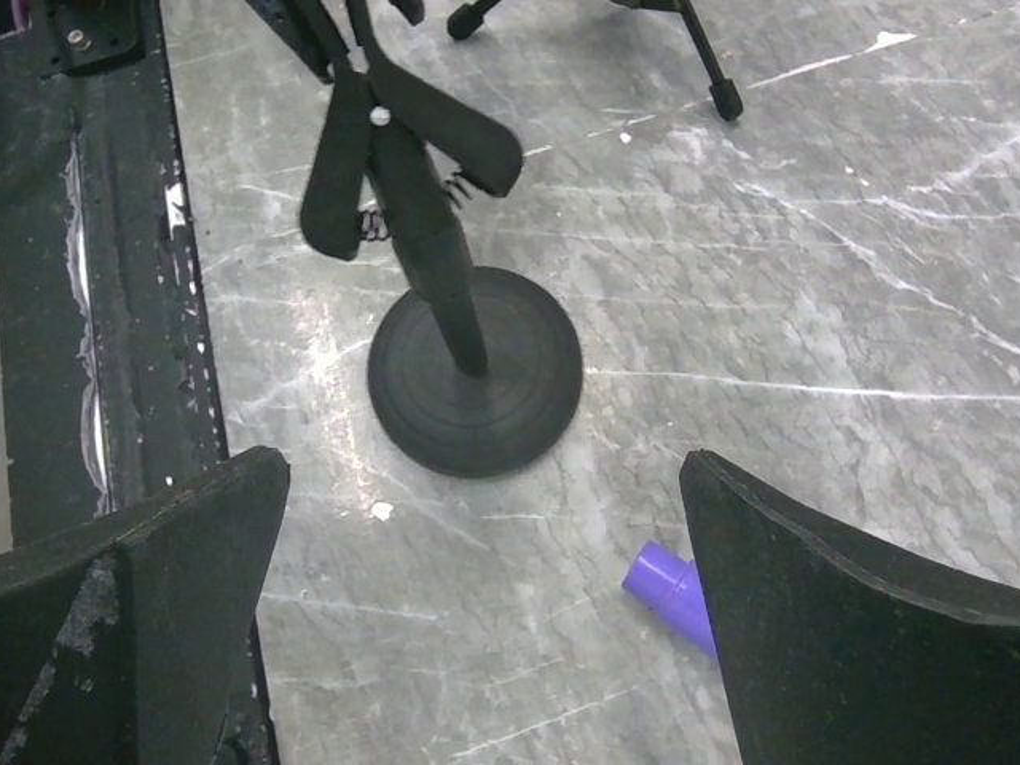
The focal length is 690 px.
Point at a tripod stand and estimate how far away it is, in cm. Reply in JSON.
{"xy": [719, 88], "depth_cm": 37.4}
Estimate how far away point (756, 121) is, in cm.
38.6
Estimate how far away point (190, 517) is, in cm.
10.7
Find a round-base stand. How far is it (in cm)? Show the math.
Location: (470, 426)
Edge pixels: (377, 411), (578, 339)
Span in the image = sqrt((578 - 377)**2 + (411 - 339)**2) = 214 px
True span ~ 10.9 cm
Distance from the camera = focal length * true span / span in the image = 690 * 10.9 / 214 = 35.1 cm
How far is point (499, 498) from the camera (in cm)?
34.0
